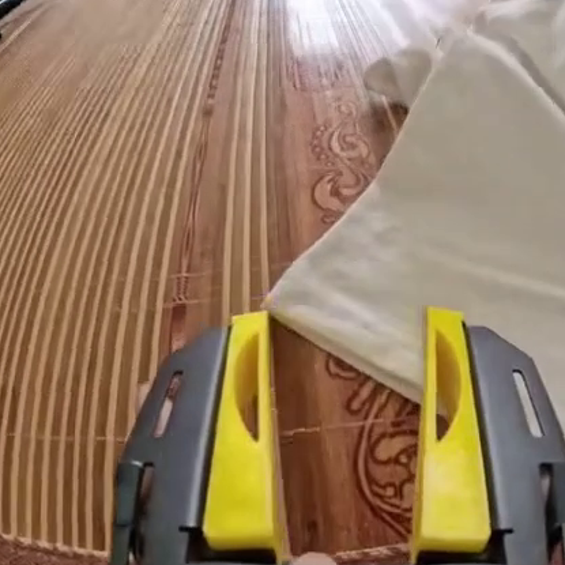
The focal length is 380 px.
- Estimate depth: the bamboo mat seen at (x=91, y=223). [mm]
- Estimated at 313 mm.
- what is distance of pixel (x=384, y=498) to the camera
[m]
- About 0.170 m from the camera.
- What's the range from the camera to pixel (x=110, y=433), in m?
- Pixel (x=110, y=433) sits about 0.210 m away.
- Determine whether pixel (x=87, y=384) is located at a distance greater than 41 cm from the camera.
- Nope.
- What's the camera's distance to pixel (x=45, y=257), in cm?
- Estimated at 29.8 cm.
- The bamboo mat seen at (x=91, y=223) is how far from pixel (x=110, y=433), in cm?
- Somewhere around 18.2 cm.
